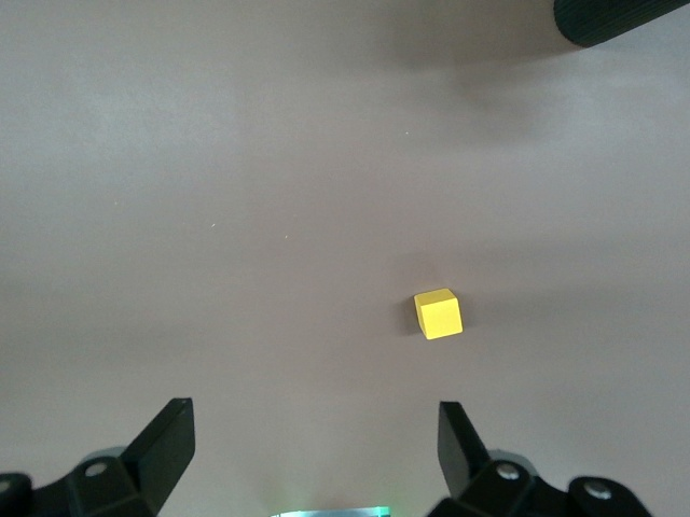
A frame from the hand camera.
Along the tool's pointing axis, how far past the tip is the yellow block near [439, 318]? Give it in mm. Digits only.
379

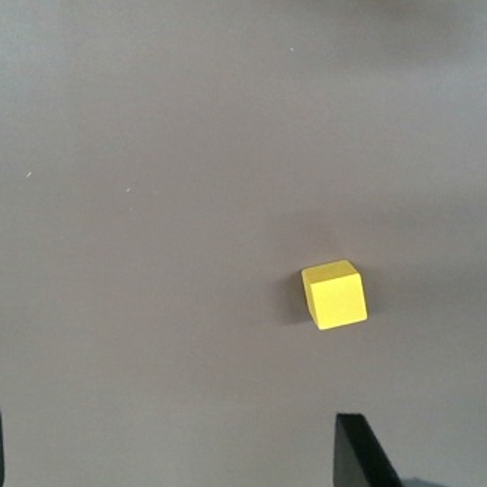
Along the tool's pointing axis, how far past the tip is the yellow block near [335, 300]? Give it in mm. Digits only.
379

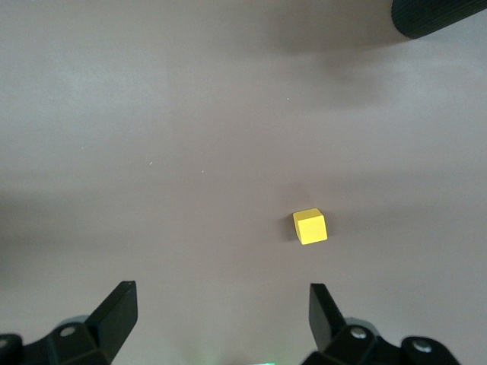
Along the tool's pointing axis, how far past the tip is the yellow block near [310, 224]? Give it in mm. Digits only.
376

